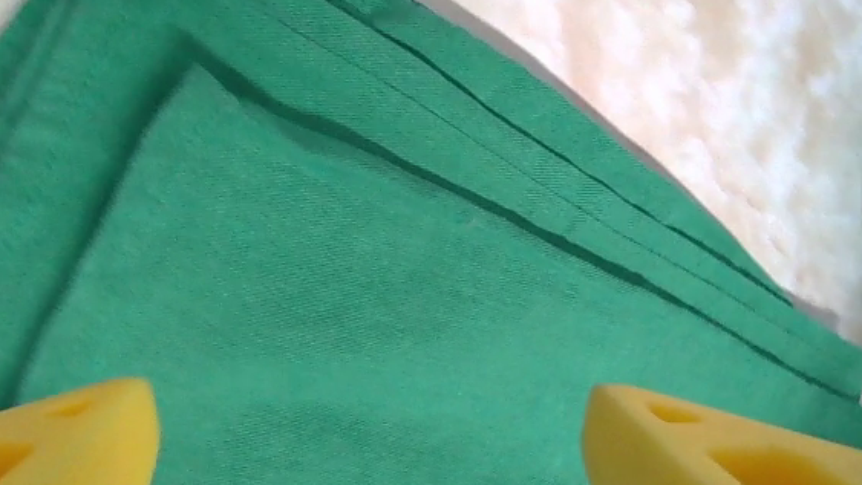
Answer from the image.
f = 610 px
- from the fingertips, is the pants at (392, 279) under 400 millimetres away
- Yes.
